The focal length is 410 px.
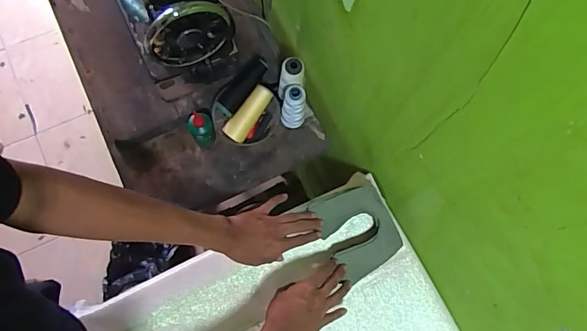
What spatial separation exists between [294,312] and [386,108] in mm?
334

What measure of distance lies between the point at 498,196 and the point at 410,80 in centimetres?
18.2

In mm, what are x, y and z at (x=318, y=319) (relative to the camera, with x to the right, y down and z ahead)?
(37, 227, 611)

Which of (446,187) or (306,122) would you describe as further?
(306,122)

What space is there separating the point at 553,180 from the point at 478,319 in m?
0.36

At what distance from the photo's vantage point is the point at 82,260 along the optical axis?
1351 millimetres

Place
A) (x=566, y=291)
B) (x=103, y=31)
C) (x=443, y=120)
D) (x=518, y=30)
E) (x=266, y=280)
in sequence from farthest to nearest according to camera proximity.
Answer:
1. (x=103, y=31)
2. (x=266, y=280)
3. (x=443, y=120)
4. (x=566, y=291)
5. (x=518, y=30)

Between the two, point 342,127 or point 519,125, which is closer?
point 519,125

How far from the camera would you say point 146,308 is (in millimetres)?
697

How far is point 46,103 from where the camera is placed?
1.52 m

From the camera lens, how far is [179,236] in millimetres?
567

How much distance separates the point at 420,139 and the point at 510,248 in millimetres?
179

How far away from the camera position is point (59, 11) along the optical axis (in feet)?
2.73

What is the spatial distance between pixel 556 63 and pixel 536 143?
0.08 meters

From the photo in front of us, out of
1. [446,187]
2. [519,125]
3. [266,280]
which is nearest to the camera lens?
[519,125]

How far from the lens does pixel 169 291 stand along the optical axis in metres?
0.71

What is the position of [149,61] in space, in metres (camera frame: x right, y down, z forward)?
(-0.280, -0.203, 0.807)

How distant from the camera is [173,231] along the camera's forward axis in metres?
0.56

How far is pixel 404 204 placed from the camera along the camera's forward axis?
2.399ft

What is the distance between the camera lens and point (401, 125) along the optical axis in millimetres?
611

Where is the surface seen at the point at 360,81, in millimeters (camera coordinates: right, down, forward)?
(113, -141, 699)

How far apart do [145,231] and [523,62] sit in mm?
461

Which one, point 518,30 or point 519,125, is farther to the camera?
point 519,125
